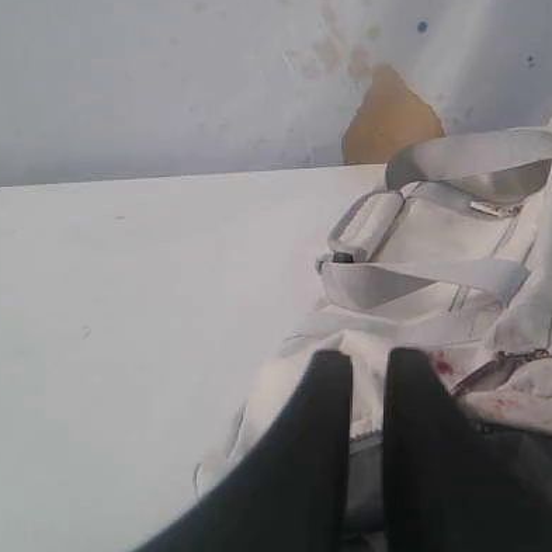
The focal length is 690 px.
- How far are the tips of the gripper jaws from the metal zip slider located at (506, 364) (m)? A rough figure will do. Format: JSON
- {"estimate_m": 0.20}
